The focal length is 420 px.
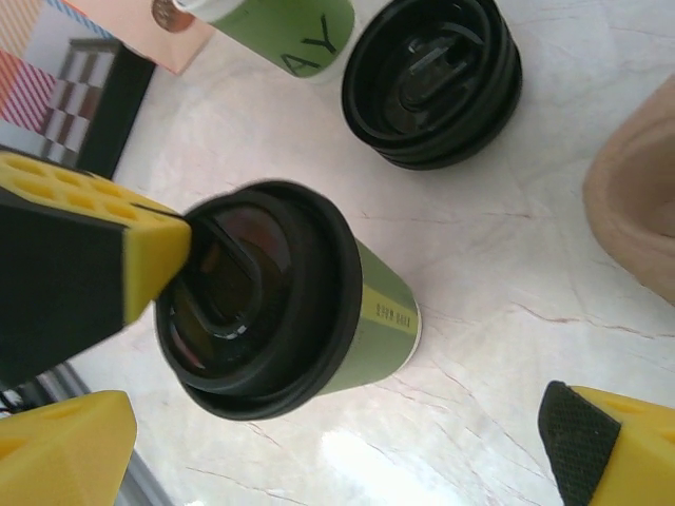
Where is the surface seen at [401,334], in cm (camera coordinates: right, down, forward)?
(3.2, 3.7, 19.2)

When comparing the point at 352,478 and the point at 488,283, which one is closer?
the point at 488,283

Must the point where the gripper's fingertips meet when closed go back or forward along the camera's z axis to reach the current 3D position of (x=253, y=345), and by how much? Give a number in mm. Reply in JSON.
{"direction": "forward", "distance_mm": 40}

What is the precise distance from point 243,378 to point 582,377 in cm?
14.9

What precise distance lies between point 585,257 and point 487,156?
0.074 m

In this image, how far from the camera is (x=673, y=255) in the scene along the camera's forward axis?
0.138 metres

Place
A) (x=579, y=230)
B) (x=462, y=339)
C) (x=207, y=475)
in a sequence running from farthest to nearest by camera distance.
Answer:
(x=207, y=475) → (x=462, y=339) → (x=579, y=230)

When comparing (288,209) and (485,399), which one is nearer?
(288,209)

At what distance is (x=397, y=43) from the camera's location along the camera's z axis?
0.236 meters

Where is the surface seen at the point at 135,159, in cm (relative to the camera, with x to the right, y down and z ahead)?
(-22.4, -10.8, 46.9)

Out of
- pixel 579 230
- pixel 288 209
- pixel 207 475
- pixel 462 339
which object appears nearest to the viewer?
pixel 288 209

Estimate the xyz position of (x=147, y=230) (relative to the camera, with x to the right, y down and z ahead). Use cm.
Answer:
(-5.7, -0.7, 12.7)

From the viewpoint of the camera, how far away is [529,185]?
0.212 metres

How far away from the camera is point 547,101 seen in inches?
8.47

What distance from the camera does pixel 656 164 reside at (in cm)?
15.7

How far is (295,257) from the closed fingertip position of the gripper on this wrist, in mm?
53

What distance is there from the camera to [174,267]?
0.148 meters

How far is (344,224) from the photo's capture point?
5.61 inches

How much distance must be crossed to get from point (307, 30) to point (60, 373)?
43.5cm

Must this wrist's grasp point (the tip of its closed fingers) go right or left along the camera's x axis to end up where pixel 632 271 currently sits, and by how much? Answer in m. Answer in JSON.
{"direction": "right", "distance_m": 0.105}

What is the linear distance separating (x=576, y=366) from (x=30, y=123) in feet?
2.390

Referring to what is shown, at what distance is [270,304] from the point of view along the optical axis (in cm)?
13.6

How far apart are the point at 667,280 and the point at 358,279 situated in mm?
104

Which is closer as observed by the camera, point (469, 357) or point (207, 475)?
point (469, 357)

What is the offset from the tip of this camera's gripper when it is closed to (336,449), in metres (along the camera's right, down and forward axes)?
(0.001, 0.081, 0.151)

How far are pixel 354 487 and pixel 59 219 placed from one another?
8.14 inches

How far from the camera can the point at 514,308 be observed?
0.205 meters
